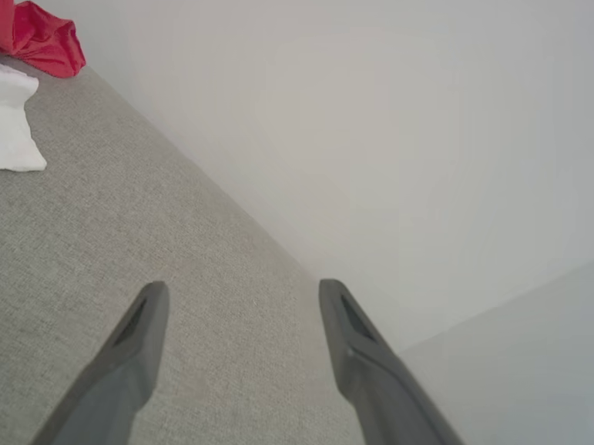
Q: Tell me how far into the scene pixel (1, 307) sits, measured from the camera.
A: about 6 in
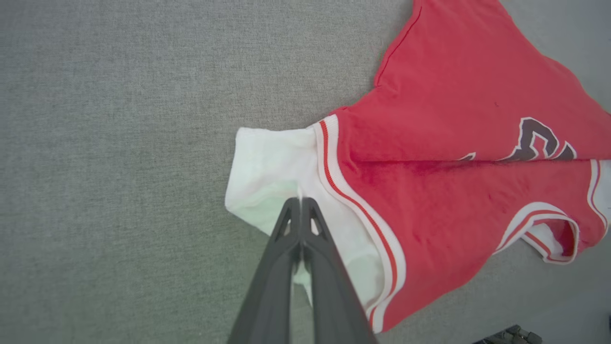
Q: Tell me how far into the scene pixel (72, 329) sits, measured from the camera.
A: about 5 in
